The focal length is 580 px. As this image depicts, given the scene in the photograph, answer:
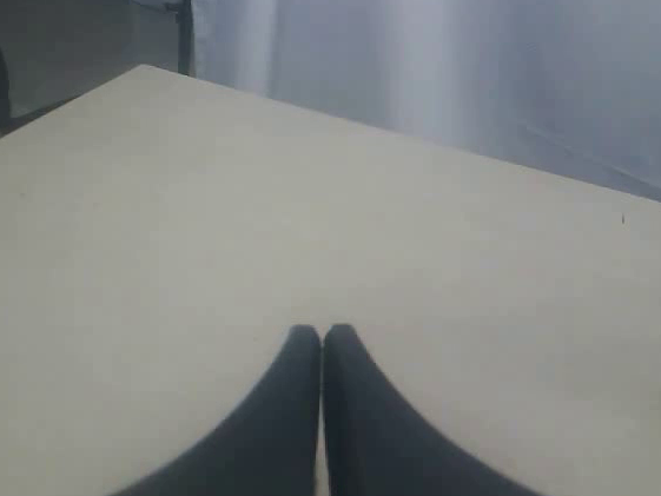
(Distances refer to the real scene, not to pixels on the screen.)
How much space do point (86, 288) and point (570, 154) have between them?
0.622 metres

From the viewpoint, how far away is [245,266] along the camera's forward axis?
1.371 feet

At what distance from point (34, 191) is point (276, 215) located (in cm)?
18.2

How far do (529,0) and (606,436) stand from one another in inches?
20.57

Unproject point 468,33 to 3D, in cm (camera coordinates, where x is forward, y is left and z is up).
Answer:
(72.2, -17.3, 26.9)

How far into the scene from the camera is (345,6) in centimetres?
75.3

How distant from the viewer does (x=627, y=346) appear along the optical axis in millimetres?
438

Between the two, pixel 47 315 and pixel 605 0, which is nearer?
pixel 47 315

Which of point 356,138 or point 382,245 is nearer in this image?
point 382,245

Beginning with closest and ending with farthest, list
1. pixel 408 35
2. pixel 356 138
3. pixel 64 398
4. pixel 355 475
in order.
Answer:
pixel 355 475, pixel 64 398, pixel 356 138, pixel 408 35

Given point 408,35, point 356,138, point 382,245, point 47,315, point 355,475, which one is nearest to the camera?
point 355,475

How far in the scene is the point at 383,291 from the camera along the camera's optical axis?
430 millimetres

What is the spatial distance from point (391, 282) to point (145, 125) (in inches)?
11.41

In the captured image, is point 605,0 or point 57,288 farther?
point 605,0

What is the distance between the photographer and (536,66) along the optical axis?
2.349 ft

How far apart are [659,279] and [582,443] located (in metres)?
0.239

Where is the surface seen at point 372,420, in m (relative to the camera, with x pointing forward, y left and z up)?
(0.078, -0.006, -0.023)

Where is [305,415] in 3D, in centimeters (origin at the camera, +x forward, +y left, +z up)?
(8.2, 0.3, -2.3)

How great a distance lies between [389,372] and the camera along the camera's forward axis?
36.6 cm

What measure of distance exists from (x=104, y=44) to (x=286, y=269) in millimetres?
805

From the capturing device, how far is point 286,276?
420 millimetres

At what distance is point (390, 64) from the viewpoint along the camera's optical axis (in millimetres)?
770

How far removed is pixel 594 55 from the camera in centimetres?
68.9
